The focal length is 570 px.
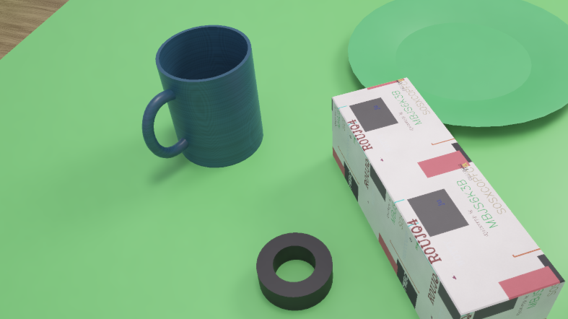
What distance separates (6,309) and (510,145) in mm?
445

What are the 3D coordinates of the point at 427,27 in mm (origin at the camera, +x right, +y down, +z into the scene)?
(163, -150, 648)

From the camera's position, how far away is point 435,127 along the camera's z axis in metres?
0.439

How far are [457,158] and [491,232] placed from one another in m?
0.067

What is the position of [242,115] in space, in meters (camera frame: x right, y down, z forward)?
(-0.036, -0.039, 0.494)

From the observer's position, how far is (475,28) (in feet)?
2.097

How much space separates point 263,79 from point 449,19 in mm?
227

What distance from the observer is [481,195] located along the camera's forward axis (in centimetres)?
38.9

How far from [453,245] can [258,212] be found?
17.7 cm

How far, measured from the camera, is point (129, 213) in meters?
0.493

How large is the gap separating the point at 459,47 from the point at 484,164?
0.171m

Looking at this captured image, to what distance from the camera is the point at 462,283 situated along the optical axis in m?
0.344

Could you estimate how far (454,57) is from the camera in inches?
23.85

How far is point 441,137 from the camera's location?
1.414ft

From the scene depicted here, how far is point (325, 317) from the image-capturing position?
1.351 feet

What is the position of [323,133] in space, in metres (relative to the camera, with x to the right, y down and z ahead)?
(0.038, -0.025, 0.546)

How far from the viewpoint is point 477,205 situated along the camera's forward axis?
38.4 cm

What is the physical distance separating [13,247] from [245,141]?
0.712 feet
